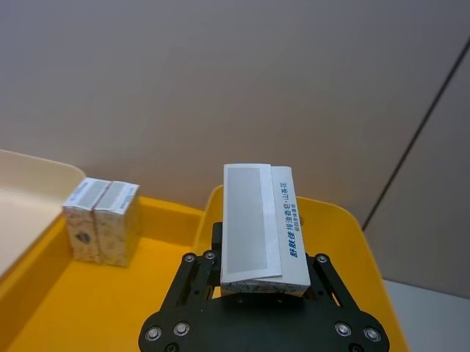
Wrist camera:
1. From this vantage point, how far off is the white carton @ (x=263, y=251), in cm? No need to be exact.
Somewhere near 12cm.
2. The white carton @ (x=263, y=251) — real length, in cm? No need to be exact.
Maybe 6cm.
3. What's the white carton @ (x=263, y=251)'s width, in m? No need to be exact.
Around 0.04m, I'd say.
